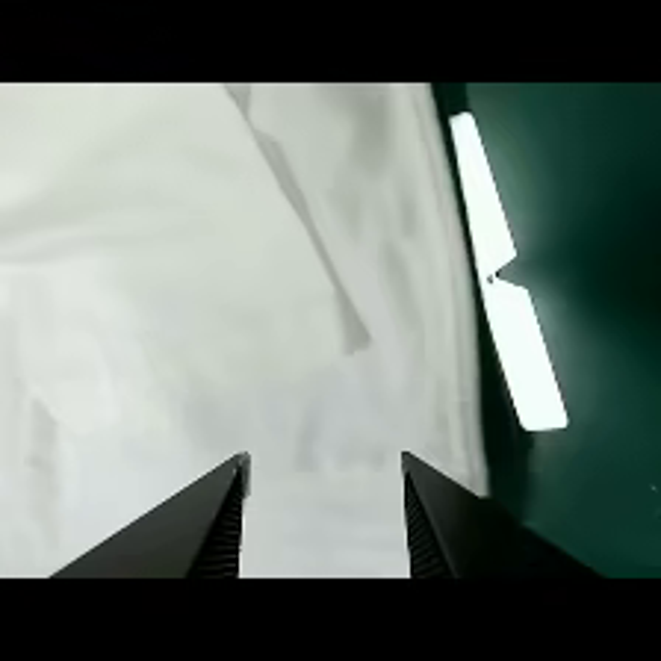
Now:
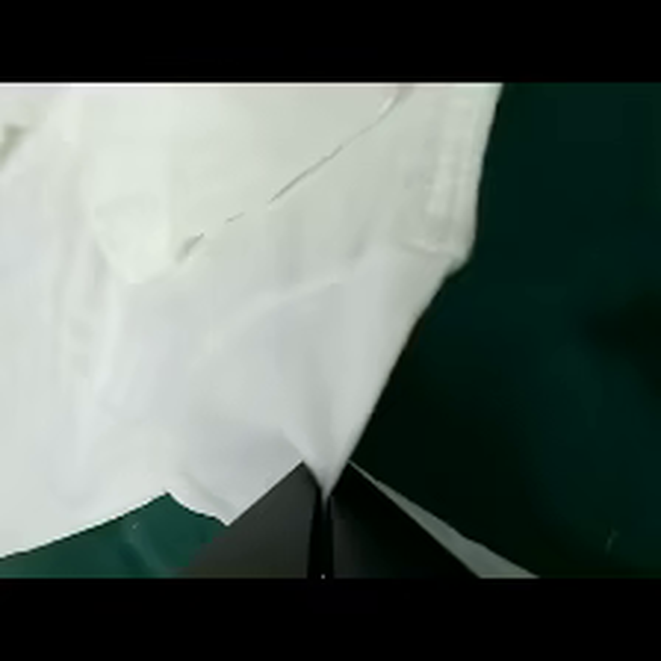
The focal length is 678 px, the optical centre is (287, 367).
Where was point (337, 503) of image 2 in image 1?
on the gripper
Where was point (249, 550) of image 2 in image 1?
on the gripper
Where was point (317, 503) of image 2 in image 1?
on the gripper
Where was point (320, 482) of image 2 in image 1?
on the gripper
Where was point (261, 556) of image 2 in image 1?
on the gripper
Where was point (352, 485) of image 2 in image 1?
on the gripper
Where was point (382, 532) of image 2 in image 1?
on the gripper
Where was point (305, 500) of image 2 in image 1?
on the gripper
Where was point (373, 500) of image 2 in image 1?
on the gripper
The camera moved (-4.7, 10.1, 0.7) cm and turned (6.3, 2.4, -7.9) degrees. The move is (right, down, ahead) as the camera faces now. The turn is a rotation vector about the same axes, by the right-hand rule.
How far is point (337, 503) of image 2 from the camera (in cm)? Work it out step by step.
In image 1: it moves with the camera, so can't triangulate
Estimated depth ≈ 13.6 cm
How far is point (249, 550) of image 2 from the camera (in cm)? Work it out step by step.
In image 1: it moves with the camera, so can't triangulate
Estimated depth ≈ 11.4 cm
